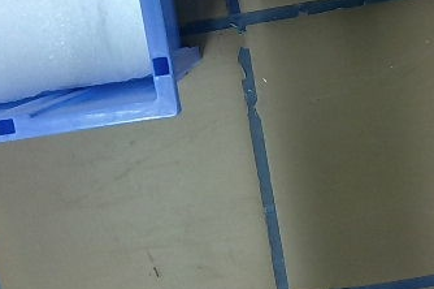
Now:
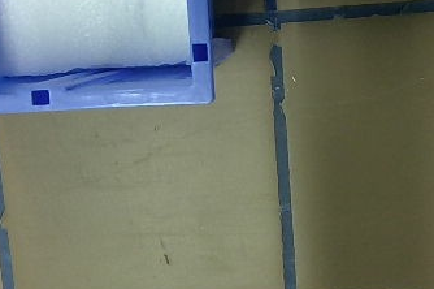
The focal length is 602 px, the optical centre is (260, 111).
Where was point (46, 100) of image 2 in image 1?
[11, 129]
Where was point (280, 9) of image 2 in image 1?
[243, 12]
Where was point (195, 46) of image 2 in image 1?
[155, 60]
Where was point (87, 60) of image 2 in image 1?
[54, 82]
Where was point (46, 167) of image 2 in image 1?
[25, 192]
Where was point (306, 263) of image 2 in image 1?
[295, 262]
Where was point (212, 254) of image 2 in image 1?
[201, 262]
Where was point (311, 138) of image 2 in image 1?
[287, 137]
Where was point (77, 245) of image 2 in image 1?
[65, 267]
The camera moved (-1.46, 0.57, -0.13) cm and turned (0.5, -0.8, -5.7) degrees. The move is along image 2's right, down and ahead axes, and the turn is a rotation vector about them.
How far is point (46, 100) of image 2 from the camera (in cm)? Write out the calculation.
In image 1: (11, 129)
Lens distortion: small
Without the rotation = (11, 129) rotated by (-0.5, 0.8, 5.7) degrees = (20, 110)
Shift in x = 20 - 46 = -26 px
Pixels from centre = 20 - 260 = -240 px
Depth = (focal length * move right - pixels from centre * move ahead) / shift = (602 * (-1.46) - (-240) * (-0.13)) / (-26) = (-878.92 - 31.2) / (-26) = -910.12 / (-26) = 35.0 cm
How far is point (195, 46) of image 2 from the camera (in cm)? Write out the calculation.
In image 1: (155, 60)
Lens distortion: small
Without the rotation = (155, 60) rotated by (-0.5, 0.8, 5.7) degrees = (169, 56)
Shift in x = 169 - 195 = -26 px
Pixels from centre = 169 - 260 = -91 px
Depth = (focal length * move right - pixels from centre * move ahead) / shift = (602 * (-1.46) - (-91) * (-0.13)) / (-26) = (-878.92 - 11.83) / (-26) = -890.75 / (-26) = 34.3 cm
